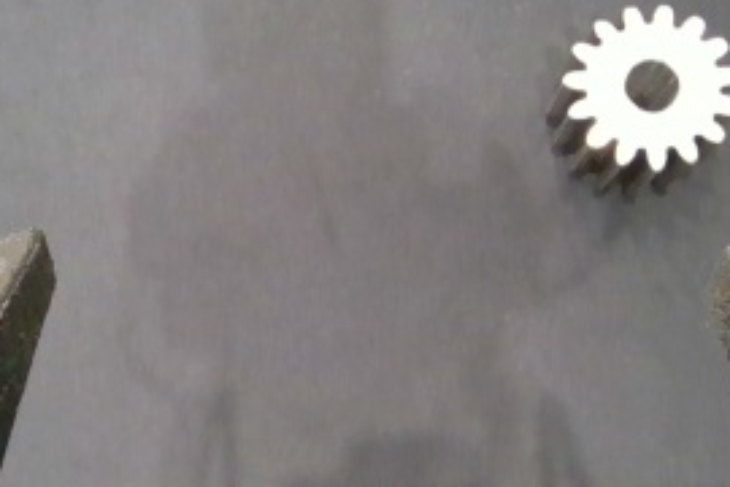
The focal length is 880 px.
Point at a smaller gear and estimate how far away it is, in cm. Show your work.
Position in the image: (642, 104)
Endpoints: (580, 44), (699, 151)
Apparent size = √((699 − 580)² + (151 − 44)²) = 160 px
Physical size ≈ 4.6 cm
Depth = focal length × physical size / apparent size = 880 × 4.6 / 160 = 25.3 cm
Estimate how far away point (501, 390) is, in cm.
27.9
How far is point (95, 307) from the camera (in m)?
0.29
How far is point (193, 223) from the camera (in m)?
0.29
